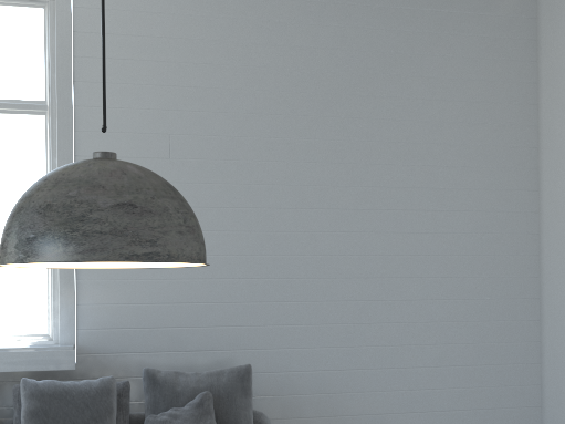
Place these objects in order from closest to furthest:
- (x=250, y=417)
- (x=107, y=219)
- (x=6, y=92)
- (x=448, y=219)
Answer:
1. (x=107, y=219)
2. (x=250, y=417)
3. (x=6, y=92)
4. (x=448, y=219)

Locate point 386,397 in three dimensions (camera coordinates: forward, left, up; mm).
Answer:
(6298, -674, -1210)

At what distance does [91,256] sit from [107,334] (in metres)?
3.46

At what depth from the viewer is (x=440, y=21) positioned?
21.6ft

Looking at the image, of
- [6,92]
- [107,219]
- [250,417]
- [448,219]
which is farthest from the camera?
[448,219]

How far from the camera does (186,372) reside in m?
5.72

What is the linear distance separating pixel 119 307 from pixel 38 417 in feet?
3.17

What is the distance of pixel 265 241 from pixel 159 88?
1138mm

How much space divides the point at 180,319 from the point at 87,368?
619 millimetres

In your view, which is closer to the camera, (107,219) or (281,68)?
(107,219)

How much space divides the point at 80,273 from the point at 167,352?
2.30ft

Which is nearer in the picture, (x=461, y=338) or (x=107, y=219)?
(x=107, y=219)

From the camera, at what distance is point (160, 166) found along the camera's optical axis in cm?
615

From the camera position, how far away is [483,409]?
642 cm

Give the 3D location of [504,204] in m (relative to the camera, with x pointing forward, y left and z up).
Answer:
(6.58, -1.51, 0.06)

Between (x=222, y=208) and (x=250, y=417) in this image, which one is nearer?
(x=250, y=417)

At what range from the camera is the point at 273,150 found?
20.7 ft

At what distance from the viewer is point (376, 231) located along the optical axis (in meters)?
6.38

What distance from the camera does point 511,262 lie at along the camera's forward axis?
258 inches

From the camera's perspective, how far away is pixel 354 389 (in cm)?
626

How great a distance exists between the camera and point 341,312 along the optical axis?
20.6ft

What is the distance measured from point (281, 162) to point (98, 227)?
370cm

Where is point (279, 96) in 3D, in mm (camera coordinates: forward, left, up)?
(6334, 15, 724)
